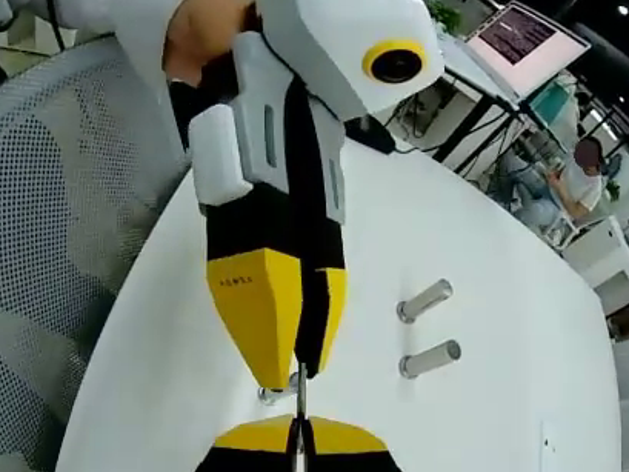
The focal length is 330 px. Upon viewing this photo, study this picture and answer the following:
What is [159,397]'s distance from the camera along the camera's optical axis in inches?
7.60

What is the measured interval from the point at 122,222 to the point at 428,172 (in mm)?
484

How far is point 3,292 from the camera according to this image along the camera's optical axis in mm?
135

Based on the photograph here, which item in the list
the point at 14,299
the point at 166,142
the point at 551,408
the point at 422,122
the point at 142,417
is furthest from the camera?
the point at 422,122

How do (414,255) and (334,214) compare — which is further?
(414,255)

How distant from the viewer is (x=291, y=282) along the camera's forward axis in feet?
0.34

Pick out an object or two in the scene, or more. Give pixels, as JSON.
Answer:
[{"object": "thin cotter pin", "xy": [300, 403]}]

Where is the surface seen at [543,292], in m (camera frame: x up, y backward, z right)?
(-0.097, -0.545, 0.476)

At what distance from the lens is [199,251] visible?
276 millimetres

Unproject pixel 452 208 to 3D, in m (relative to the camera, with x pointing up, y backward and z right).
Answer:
(0.052, -0.518, 0.234)

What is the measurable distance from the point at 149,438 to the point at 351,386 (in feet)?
0.57

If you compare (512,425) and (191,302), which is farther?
(512,425)

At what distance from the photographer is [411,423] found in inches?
10.50

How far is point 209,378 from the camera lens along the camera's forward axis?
218 mm

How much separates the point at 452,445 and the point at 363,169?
1.213ft

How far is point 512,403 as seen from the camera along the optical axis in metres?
0.34

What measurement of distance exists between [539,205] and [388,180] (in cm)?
200.7

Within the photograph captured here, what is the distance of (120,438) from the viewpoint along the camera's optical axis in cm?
16.3
